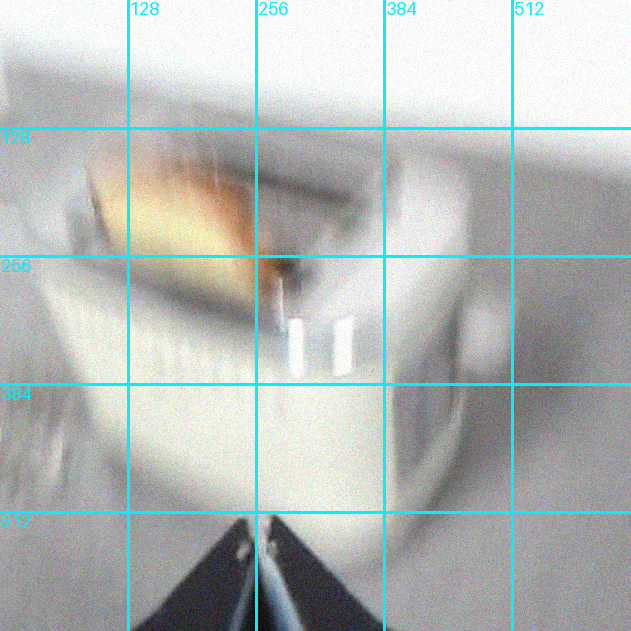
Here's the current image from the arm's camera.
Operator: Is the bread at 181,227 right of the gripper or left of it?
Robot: Left.
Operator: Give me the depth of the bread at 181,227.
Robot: 0.441 m.
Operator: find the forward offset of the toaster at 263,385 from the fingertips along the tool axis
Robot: 0.285 m.
